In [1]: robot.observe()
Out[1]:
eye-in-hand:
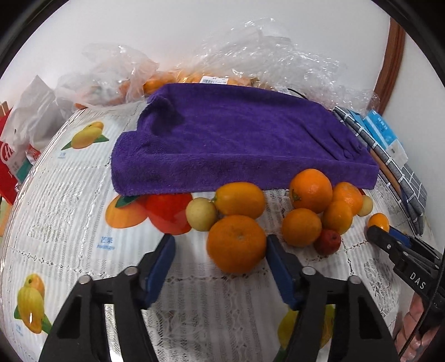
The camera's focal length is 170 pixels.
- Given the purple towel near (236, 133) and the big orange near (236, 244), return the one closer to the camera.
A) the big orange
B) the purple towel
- A
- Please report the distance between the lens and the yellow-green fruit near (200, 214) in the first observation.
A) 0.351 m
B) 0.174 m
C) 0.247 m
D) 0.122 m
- D
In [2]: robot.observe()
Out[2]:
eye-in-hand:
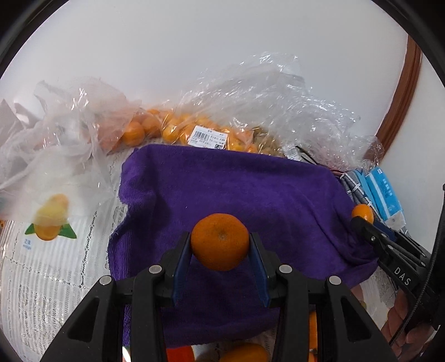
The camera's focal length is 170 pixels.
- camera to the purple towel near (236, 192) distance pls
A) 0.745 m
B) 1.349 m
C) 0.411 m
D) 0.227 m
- D
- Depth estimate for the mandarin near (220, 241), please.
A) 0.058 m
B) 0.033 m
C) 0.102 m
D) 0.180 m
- C
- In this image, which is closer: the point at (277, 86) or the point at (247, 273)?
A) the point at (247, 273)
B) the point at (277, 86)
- A
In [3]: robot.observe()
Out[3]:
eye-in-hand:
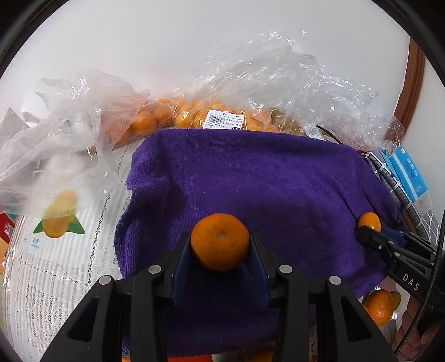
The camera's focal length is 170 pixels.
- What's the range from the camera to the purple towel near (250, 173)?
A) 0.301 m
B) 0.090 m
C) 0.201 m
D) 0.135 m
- C
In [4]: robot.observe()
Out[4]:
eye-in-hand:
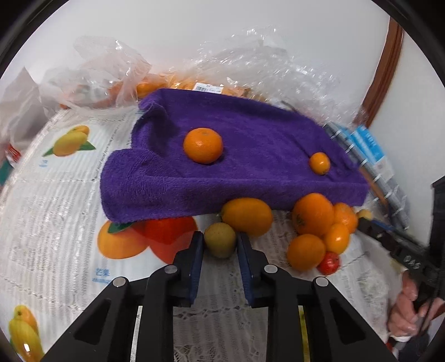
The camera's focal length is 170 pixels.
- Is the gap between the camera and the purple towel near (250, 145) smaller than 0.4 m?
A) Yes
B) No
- A
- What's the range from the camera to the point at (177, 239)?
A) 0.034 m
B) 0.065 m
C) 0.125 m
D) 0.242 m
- C
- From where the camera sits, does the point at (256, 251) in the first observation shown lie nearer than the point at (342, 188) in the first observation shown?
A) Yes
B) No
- A
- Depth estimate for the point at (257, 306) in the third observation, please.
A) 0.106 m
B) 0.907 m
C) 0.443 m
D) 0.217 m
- A
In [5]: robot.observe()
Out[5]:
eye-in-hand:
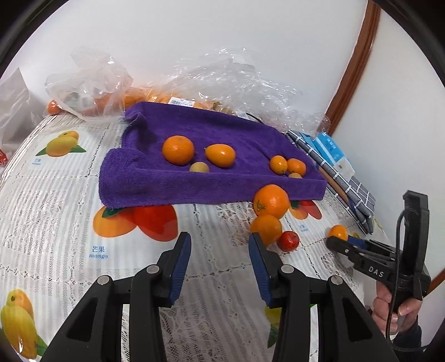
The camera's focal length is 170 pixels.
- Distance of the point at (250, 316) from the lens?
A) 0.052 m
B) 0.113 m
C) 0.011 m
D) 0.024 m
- B
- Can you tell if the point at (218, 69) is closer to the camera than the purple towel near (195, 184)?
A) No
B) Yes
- A
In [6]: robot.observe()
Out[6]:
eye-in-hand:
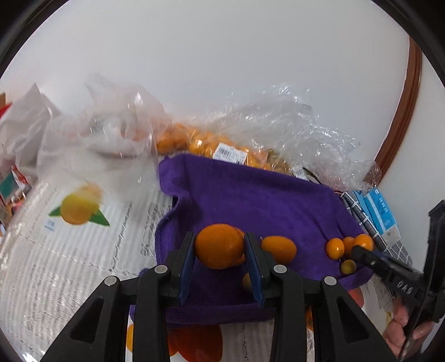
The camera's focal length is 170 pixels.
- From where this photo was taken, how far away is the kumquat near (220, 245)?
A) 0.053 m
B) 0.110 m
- B
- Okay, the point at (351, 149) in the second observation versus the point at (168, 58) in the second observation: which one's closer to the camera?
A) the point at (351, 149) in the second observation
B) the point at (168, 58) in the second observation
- B
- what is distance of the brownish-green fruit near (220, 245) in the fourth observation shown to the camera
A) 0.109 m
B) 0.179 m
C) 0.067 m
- A
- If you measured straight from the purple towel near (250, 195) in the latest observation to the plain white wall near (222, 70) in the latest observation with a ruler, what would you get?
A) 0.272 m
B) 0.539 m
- A
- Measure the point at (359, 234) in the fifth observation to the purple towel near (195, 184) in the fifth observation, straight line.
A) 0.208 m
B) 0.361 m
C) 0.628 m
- B
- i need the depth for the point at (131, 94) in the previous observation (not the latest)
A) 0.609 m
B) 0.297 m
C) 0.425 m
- B
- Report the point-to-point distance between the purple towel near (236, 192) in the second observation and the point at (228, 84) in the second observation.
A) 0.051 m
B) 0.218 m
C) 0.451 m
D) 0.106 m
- B
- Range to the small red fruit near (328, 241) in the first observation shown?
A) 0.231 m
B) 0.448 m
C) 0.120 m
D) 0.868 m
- C
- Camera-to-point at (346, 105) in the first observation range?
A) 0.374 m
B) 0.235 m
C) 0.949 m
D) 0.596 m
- A
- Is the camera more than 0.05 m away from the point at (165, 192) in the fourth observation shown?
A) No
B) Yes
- B
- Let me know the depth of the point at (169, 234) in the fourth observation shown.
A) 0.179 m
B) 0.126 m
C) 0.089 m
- B
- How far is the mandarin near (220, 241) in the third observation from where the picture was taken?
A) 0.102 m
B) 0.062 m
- A
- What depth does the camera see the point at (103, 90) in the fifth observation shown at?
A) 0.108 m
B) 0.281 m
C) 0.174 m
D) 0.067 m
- C
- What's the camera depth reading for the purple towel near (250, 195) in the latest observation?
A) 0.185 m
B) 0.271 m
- B
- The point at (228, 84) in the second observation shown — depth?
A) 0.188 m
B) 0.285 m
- B
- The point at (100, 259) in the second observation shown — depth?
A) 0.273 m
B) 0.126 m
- B
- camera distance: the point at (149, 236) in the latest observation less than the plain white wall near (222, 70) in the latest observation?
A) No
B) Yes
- B
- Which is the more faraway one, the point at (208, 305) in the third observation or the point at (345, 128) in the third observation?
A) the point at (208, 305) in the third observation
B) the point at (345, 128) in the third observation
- B
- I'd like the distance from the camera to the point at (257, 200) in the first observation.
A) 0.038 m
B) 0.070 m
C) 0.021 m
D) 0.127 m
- D
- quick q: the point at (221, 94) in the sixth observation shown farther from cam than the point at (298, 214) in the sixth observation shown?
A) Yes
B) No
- A
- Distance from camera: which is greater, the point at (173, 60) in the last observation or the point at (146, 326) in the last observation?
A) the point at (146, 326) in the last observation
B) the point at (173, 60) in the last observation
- B
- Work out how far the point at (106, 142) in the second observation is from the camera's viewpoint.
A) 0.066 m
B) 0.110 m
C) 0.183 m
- C
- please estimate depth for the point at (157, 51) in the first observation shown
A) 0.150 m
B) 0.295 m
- B
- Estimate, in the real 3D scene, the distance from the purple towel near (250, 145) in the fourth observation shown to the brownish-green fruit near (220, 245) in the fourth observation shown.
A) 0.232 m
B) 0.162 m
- B
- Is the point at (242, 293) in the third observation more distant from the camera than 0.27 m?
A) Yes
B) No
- B
